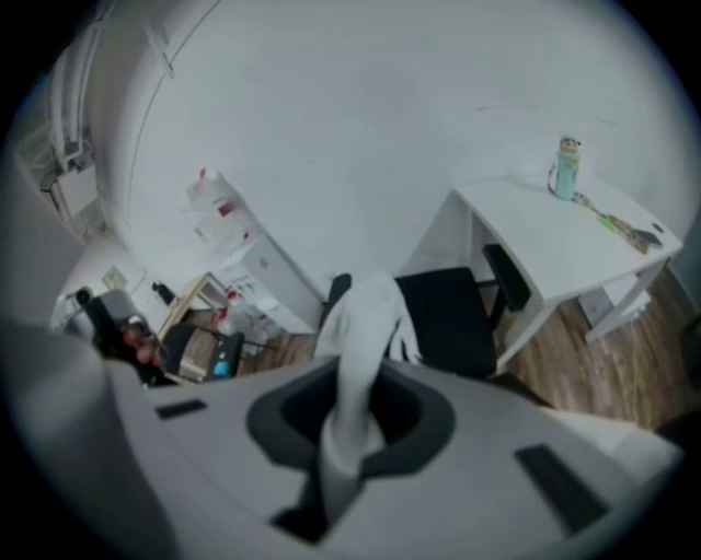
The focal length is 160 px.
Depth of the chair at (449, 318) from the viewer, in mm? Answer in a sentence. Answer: Measured from the camera, the chair at (449, 318) is 550mm away.
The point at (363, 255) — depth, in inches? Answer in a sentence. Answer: The z-distance from the camera to the point at (363, 255) is 39.5in.
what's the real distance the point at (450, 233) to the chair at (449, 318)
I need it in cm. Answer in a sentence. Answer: The straight-line distance between the point at (450, 233) and the chair at (449, 318) is 47.6cm.
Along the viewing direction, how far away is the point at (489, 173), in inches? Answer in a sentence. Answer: Relative to the camera, the point at (489, 173) sits at a depth of 21.0in.
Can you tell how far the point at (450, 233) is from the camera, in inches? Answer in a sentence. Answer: The camera sees the point at (450, 233) at a depth of 31.1in.
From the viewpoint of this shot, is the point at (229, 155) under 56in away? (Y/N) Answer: Y
